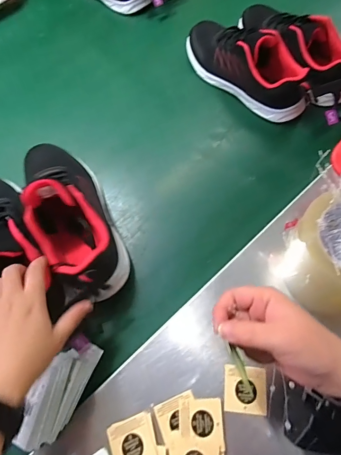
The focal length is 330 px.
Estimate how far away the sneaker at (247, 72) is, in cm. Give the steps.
Opposite edges: (191, 28), (308, 103)
Physical size parallel to the image plane ~ 23.1 cm
Size in pixels = sqrt((308 - 191)**2 + (103 - 28)**2) = 139 px
Distance = focal length * physical size / size in pixels = 330 * 23.1 / 139 = 54.8 cm
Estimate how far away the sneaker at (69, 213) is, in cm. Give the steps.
Opposite edges: (31, 147), (110, 298)
Physical size parallel to the image plane ~ 22.4 cm
Size in pixels = sqrt((110 - 31)**2 + (298 - 147)**2) = 170 px
Distance = focal length * physical size / size in pixels = 330 * 22.4 / 170 = 43.5 cm
